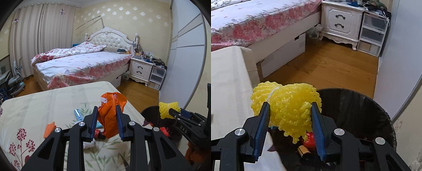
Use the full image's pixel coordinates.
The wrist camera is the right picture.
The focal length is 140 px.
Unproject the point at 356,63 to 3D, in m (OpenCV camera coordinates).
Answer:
(0.452, -0.233, 1.501)

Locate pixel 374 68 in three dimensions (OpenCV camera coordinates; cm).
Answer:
(66.6, -17.1, 146.7)

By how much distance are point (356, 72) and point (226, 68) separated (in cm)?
128.3

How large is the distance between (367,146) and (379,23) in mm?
1706

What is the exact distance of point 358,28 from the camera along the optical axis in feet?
5.037

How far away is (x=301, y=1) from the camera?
1190mm

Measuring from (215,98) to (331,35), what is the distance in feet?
5.547

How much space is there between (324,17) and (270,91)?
1699 millimetres

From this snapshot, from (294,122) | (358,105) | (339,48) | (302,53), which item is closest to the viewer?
(294,122)

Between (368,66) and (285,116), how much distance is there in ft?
5.044

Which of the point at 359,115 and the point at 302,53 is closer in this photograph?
the point at 359,115

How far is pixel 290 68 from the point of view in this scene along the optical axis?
132.3 centimetres

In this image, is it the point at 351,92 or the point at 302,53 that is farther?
the point at 302,53

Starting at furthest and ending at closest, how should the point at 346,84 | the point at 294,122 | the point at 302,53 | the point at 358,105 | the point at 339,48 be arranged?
the point at 339,48, the point at 302,53, the point at 346,84, the point at 358,105, the point at 294,122

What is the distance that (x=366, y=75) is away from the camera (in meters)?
1.369

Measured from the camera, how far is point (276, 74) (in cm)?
124.0

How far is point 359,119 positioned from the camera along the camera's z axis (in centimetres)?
35.2

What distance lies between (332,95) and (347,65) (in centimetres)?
115.3

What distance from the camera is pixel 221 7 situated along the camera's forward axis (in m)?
1.005

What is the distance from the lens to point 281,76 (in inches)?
48.19

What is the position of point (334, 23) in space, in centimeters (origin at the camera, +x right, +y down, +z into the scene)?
(24.3, -75.7, 160.4)

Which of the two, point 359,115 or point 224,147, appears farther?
point 359,115

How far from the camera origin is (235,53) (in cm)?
33.1
